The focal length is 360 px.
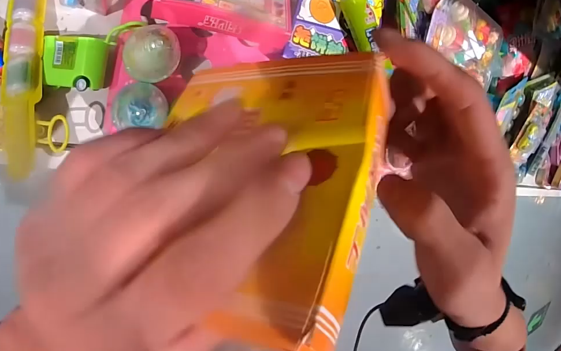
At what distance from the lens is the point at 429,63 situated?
0.404 feet

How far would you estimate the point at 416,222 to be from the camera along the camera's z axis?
0.13 meters

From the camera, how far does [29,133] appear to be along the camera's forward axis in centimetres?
22.1

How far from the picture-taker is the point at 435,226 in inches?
5.05

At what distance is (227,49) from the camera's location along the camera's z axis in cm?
29.1

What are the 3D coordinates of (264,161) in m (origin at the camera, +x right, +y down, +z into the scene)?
(-0.004, -0.004, 0.103)

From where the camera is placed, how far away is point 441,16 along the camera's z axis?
303 mm

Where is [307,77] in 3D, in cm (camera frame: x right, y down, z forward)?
(1.1, -3.8, 13.6)

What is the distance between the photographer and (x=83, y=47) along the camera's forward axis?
23.1 cm

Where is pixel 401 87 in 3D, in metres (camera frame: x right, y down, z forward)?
(0.060, -0.043, 0.164)

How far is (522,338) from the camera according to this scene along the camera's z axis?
0.898ft

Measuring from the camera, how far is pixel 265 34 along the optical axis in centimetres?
26.2
